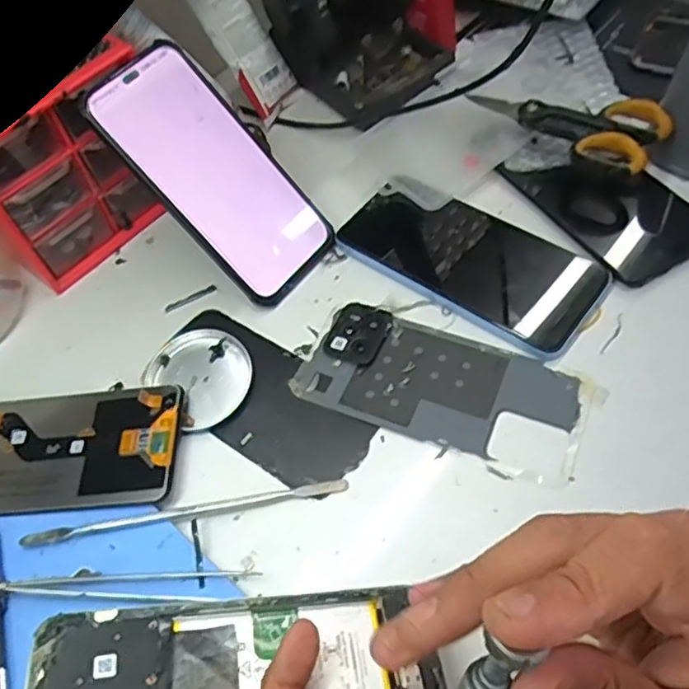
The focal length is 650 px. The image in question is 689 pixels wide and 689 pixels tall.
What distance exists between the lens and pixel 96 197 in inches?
17.32

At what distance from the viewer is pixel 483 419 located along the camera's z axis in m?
0.36

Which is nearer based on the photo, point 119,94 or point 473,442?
point 473,442

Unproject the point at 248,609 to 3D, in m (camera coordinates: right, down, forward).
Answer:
(-0.041, 0.114, 0.278)

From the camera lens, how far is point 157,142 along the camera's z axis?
0.39 meters

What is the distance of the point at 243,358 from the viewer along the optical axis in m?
0.39

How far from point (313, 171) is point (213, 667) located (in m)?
0.35

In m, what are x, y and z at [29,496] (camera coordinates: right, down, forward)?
(-0.171, 0.082, 0.351)

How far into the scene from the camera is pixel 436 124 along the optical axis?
49.3 cm

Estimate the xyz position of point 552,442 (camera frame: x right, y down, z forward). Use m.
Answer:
(0.113, 0.053, 0.351)

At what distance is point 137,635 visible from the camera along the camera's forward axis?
0.862 feet

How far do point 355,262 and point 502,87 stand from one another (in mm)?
201

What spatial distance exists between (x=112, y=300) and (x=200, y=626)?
247 millimetres

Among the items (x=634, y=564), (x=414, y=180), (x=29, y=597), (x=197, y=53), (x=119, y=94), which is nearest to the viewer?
(x=634, y=564)

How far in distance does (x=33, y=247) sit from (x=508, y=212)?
31.6 centimetres

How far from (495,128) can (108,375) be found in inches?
12.70

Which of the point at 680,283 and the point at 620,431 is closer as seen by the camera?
the point at 620,431

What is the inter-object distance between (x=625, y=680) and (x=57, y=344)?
1.201 feet

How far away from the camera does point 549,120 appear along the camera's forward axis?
44.9 centimetres

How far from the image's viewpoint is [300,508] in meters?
0.34

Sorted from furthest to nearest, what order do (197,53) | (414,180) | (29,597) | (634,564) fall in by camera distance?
(197,53) > (414,180) > (29,597) > (634,564)

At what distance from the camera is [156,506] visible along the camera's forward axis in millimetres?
343
